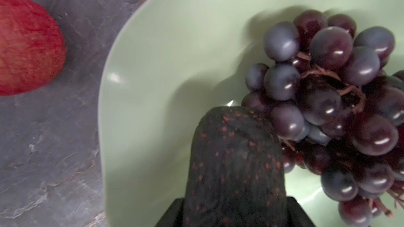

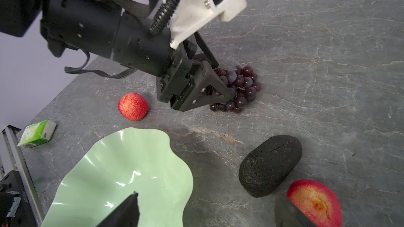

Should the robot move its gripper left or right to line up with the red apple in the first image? Left
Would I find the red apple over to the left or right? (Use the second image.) Right
